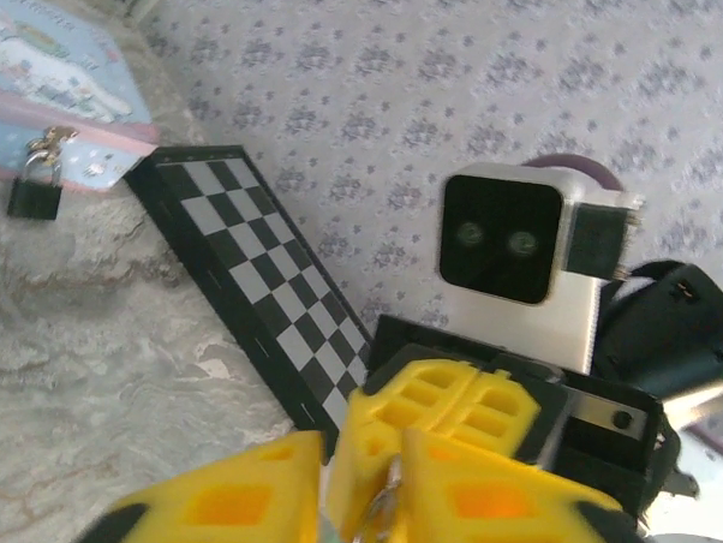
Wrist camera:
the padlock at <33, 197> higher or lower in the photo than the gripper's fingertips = higher
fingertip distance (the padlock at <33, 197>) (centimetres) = 35.1
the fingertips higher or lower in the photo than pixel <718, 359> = lower
